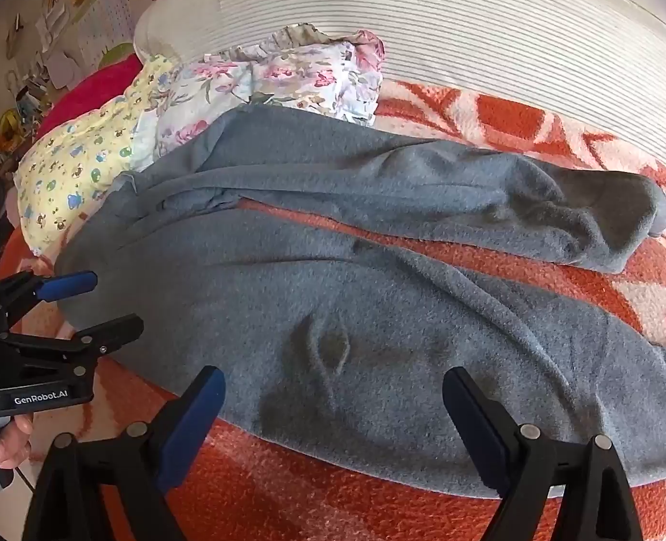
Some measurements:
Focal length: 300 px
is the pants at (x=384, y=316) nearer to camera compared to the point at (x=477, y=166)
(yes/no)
yes
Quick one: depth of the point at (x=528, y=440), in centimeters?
Roughly 5.9 centimeters from the viewpoint.
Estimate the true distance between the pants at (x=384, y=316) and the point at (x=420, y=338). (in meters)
They're about 0.034 meters apart.
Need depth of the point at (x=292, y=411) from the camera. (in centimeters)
Looks like 18.7 centimeters.
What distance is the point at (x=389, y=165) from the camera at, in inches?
Close to 11.4 inches.
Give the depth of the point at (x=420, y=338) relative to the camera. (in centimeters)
The camera is 20.0 centimeters from the point at (x=420, y=338).
